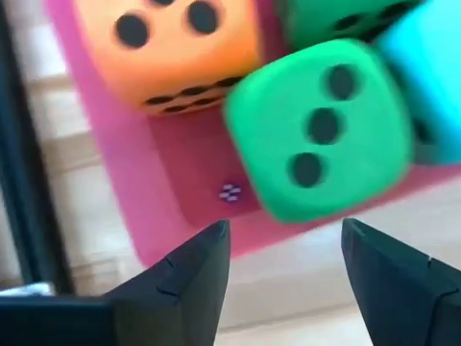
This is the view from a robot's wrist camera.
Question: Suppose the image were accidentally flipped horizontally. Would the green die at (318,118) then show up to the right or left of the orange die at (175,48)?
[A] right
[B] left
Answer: B

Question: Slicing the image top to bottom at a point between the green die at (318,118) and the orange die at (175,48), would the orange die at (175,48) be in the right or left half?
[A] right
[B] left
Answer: B

